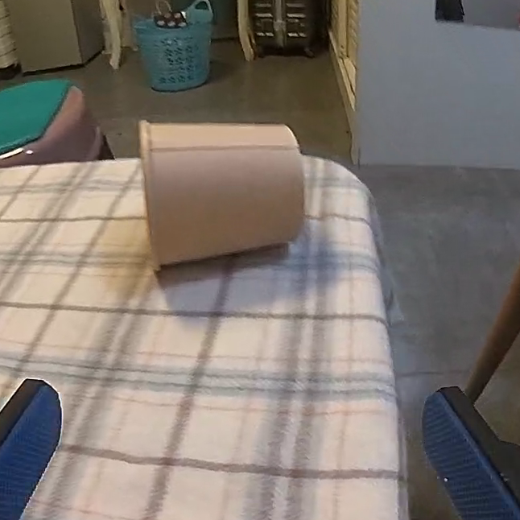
Operator: Where in 3D space is the tan cup, relative to the camera? Use the camera axes x forward, y left, z up and give the answer in centimetres.
Robot: (26.4, 1.0, 3.4)
